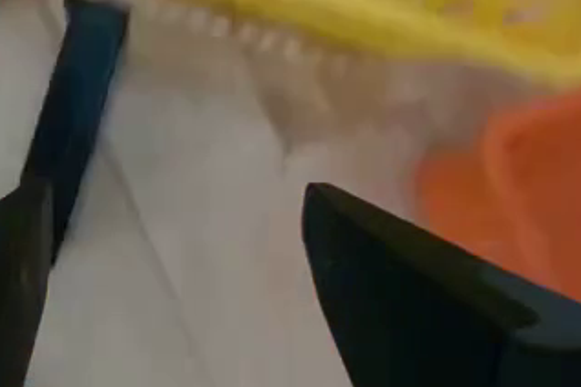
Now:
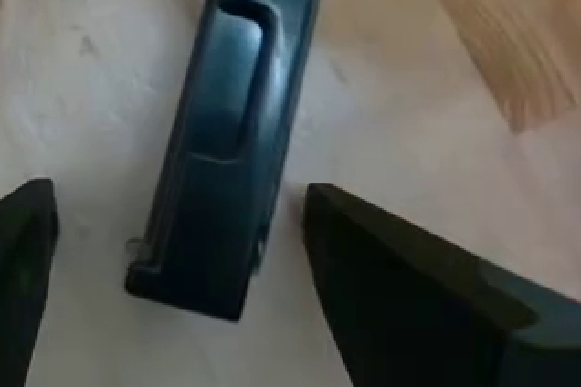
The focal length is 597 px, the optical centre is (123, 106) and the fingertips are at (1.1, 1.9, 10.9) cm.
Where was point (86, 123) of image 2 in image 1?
out of view
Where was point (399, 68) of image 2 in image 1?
[207, 105]
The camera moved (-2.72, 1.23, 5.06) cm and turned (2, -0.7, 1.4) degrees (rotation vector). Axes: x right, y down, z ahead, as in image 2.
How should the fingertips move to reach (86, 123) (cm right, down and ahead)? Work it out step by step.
Same point in image 1: out of view, so can't triangulate
Estimated depth ~ 11.2 cm
Right of the camera = (x - centre x) * depth / focal length = (86 - 123) * 11.2 / 597 = -0.7 cm
Down from the camera = (y - centre y) * depth / focal length = (123 - 106) * 11.2 / 597 = 0.3 cm
Offset = (right, down, depth) - fingertips = (-0.7, 0.3, 11.2) - (1.1, 1.9, 10.9) = (-1.8, -1.6, 0.3) cm
Would closing now pinch that exact spot? maybe
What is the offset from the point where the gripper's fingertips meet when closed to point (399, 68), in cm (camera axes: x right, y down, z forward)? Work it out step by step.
Same point in image 1: (207, 105)
Lens distortion: small
Corrected for the turn = (207, 105) rotated by (-2, 0.7, -1.4) degrees = (215, 124)
Shift in x = 215 - 399 = -184 px
Pixels from centre = 215 - 123 = 92 px
Depth = (focal length * move right - pixels from centre * move ahead) / shift = (597 * (-2.72) - 92 * 5.06) / (-184) = (-1623.84 - 465.52) / (-184) = -2089.36 / (-184) = 11.4 cm
Right of the camera = (x - centre x) * depth / focal length = (399 - 123) * 11.4 / 597 = 5.3 cm
Down from the camera = (y - centre y) * depth / focal length = (68 - 106) * 11.4 / 597 = -0.7 cm
Offset = (right, down, depth) - fingertips = (5.3, -0.7, 11.4) - (1.1, 1.9, 10.9) = (4.2, -2.6, 0.5) cm
Would closing now pinch that exact spot? no
